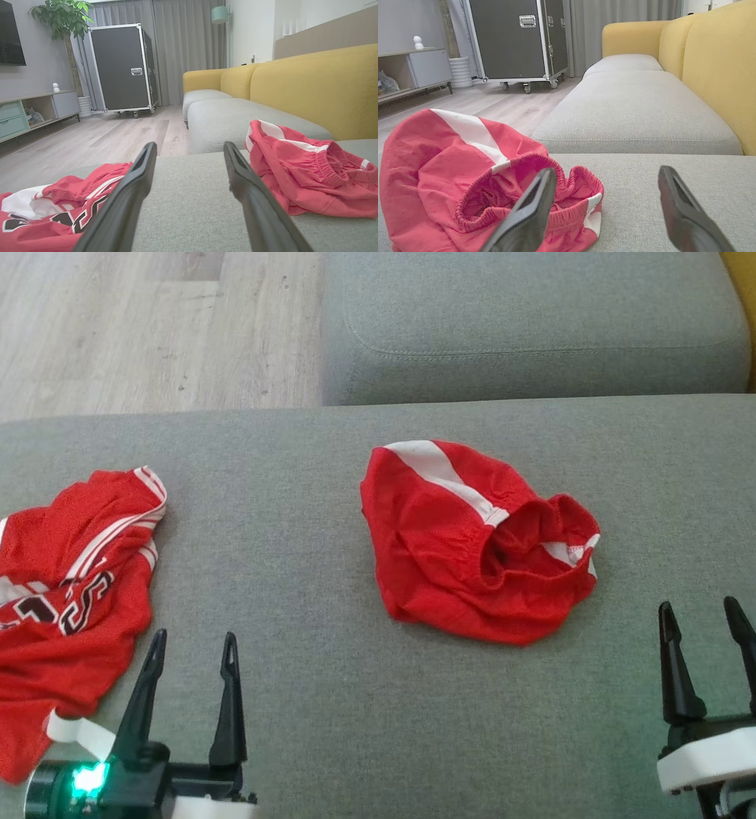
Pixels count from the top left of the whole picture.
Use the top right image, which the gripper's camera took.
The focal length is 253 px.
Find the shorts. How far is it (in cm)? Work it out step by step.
Position in the image: (444, 191)
Edge pixels: (379, 181), (599, 226)
Size in pixels = sqrt((599 - 379)**2 + (226 - 181)**2) = 225 px
Physical size ~ 21.3 cm
Distance = focal length * physical size / size in pixels = 253 * 21.3 / 225 = 24.0 cm
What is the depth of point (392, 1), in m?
2.370
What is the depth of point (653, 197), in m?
0.312
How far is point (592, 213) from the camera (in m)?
0.277
